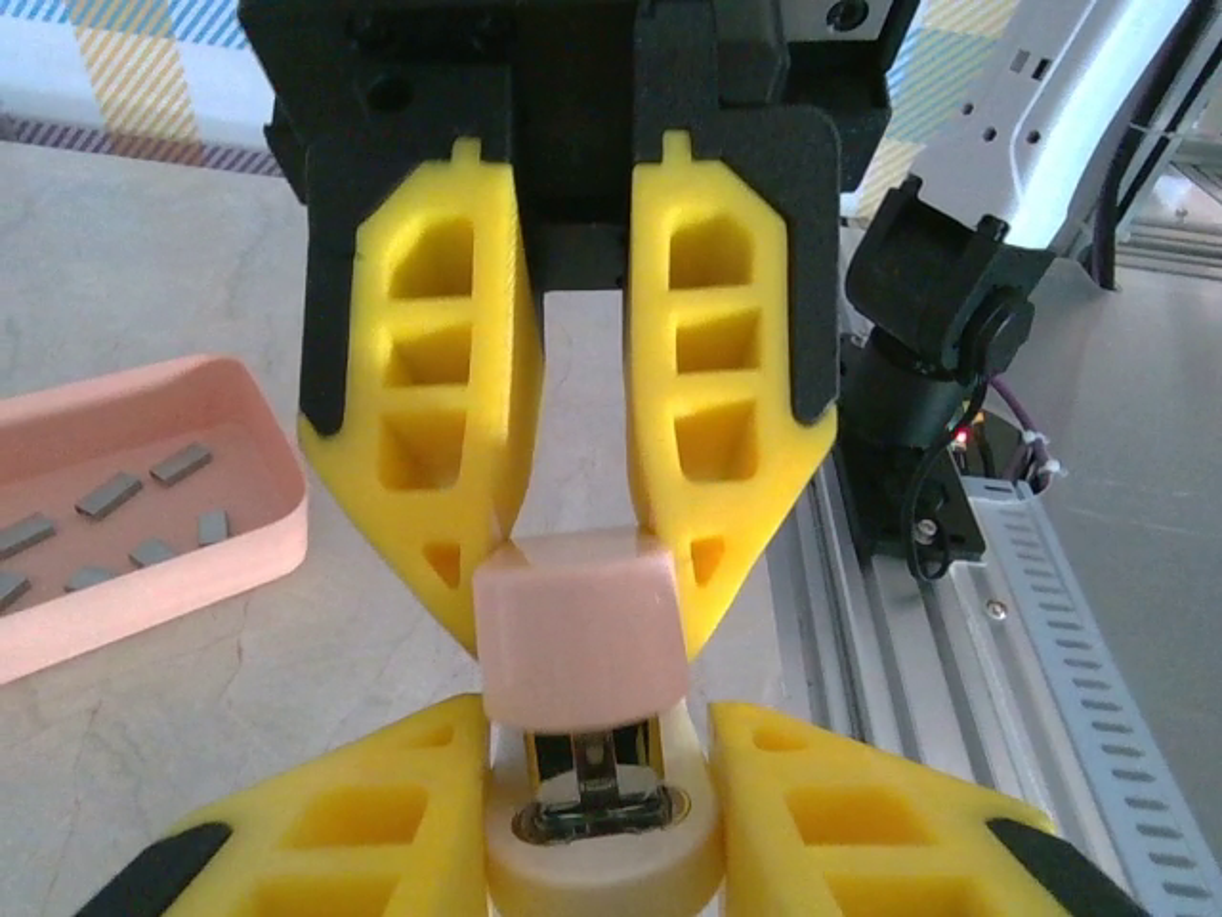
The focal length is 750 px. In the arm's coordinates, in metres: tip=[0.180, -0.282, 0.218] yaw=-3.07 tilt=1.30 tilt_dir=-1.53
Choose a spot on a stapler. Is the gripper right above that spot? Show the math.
Stapler: at (577, 640)
Spot straight below the gripper: (606, 744)
Gap right in the picture ≈ -0.005 m
Gap up in the picture ≈ -0.003 m
Picture right, in the arm's axes = (cos(yaw), sin(yaw)) = (cos(-3.07), sin(-3.07)) = (-0.997, -0.072)
Picture up, in the arm's axes = (-sin(yaw), cos(yaw)) = (0.072, -0.997)
Move = gap right × picture right + gap up × picture up = -0.005 × (-0.997, -0.072) + (-0.003) × (0.072, -0.997) = (0.005, 0.003) m
New position = tip + move = (0.180, -0.282) + (0.005, 0.003) = (0.185, -0.279) m
Distance to move = √(0.005² + 0.003²) = 0.006 m
Lined up (within 0.02 m)? 0.006 < 0.02, so yes
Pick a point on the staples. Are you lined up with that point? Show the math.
Staples: at (109, 497)
Spot straight below the gripper: (606, 744)
Gap right in the picture ≈ -0.220 m
Gap up in the picture ≈ 0.210 m
Picture right, in the arm's axes = (cos(yaw), sin(yaw)) = (cos(-3.07), sin(-3.07)) = (-0.997, -0.072)
Picture up, in the arm's axes = (-sin(yaw), cos(yaw)) = (0.072, -0.997)
Move = gap right × picture right + gap up × picture up = -0.220 × (-0.997, -0.072) + 0.210 × (0.072, -0.997) = (0.234, -0.194) m
New position = tip + move = (0.180, -0.282) + (0.234, -0.194) = (0.414, -0.476) m
Distance to move = √(0.234² + (-0.194)²) = 0.304 m
Lined up (within 0.02 m)? 0.304 ≥ 0.02, so no
